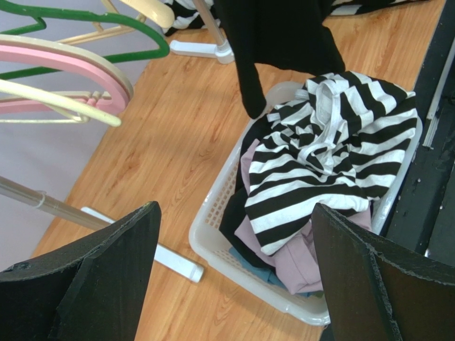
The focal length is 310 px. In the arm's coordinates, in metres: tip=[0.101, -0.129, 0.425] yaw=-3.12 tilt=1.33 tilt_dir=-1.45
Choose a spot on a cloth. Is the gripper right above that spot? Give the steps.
Cloth: pixel (329, 157)
Going straight down, the gripper lands at: (332, 286)
Gap right in the picture ~ 0.028 m
Gap up in the picture ~ 0.174 m
Picture right, in the arm's axes = (cos(yaw), sin(yaw)) = (cos(-3.12), sin(-3.12)) = (-1.000, -0.022)
Picture up, in the arm's axes = (-sin(yaw), cos(yaw)) = (0.022, -1.000)
Move = gap right * picture right + gap up * picture up = 0.028 * (-1.000, -0.022) + 0.174 * (0.022, -1.000) = (-0.024, -0.175) m
Goal = tip + move = (0.101, -0.129) + (-0.024, -0.175) = (0.077, -0.304) m
Distance to move = sqrt((-0.024)**2 + (-0.175)**2) = 0.177 m
Lined up (within 0.02 m)? 0.177 >= 0.02, so no
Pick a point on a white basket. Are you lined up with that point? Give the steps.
White basket: pixel (211, 245)
Going straight down, the gripper lands at: (332, 286)
Gap right in the picture ~ -0.183 m
Gap up in the picture ~ 0.063 m
Picture right, in the arm's axes = (cos(yaw), sin(yaw)) = (cos(-3.12), sin(-3.12)) = (-1.000, -0.022)
Picture up, in the arm's axes = (-sin(yaw), cos(yaw)) = (0.022, -1.000)
Move = gap right * picture right + gap up * picture up = -0.183 * (-1.000, -0.022) + 0.063 * (0.022, -1.000) = (0.184, -0.059) m
Goal = tip + move = (0.101, -0.129) + (0.184, -0.059) = (0.285, -0.188) m
Distance to move = sqrt(0.184**2 + (-0.059)**2) = 0.193 m
Lined up (within 0.02 m)? 0.193 >= 0.02, so no
